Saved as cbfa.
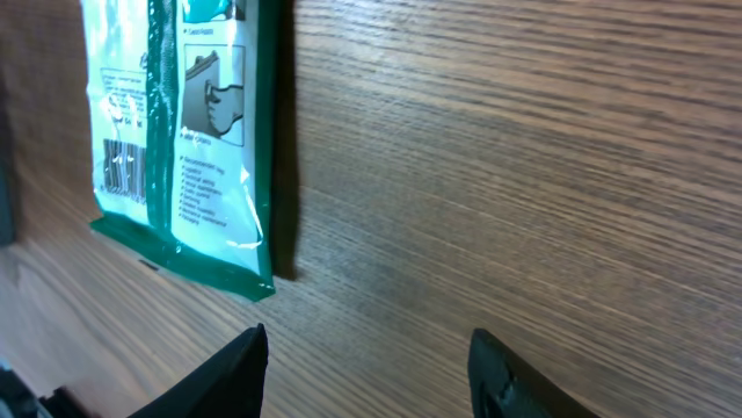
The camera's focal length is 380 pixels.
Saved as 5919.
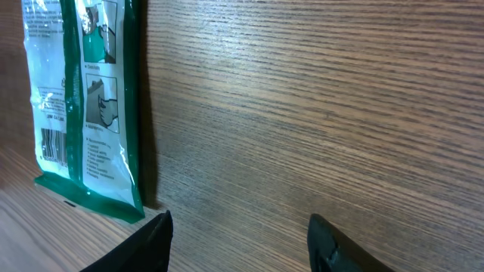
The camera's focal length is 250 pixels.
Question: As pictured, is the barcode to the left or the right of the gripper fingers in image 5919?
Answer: left

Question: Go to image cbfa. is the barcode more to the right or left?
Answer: left

